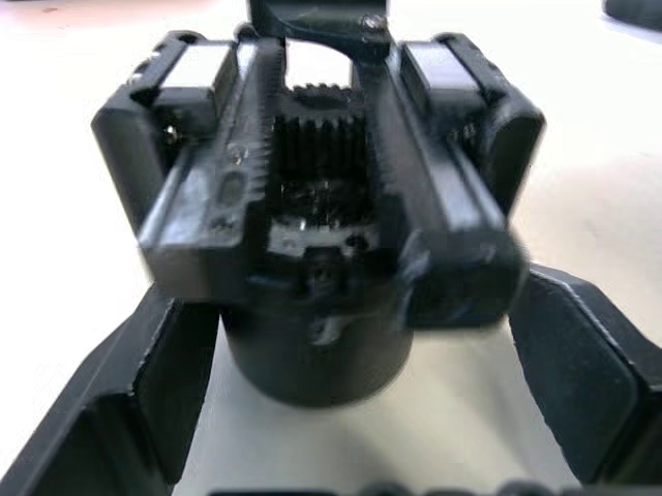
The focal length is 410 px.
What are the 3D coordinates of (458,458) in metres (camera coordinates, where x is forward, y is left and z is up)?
(0.085, -0.027, -0.045)

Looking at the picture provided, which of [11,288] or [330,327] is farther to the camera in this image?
[11,288]

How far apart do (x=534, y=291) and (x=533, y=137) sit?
35 mm

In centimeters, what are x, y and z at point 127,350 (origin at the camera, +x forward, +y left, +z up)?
(6.3, 3.2, -1.6)

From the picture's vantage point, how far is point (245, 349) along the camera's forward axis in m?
0.084

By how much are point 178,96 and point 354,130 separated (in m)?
0.029

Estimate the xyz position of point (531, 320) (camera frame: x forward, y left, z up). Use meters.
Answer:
(0.084, -0.041, -0.016)

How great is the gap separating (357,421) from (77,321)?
78 millimetres

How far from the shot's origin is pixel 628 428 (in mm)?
60

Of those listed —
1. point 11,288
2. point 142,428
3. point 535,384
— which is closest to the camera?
point 142,428

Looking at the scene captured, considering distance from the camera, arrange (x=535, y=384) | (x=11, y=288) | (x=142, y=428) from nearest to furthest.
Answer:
1. (x=142, y=428)
2. (x=535, y=384)
3. (x=11, y=288)

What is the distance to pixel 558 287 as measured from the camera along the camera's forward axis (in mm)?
75

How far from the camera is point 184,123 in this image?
0.202ft

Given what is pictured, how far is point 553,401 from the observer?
7.6 centimetres

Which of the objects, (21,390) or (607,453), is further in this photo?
(21,390)

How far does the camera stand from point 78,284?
0.118 m

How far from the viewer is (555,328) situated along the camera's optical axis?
0.248 feet

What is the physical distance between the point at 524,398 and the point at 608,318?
0.037m

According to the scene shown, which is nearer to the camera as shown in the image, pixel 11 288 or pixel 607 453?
pixel 607 453

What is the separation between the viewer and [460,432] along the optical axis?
8.9cm

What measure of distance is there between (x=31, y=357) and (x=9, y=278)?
1.33 inches

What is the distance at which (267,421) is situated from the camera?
0.298ft

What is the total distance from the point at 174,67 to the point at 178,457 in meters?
0.066
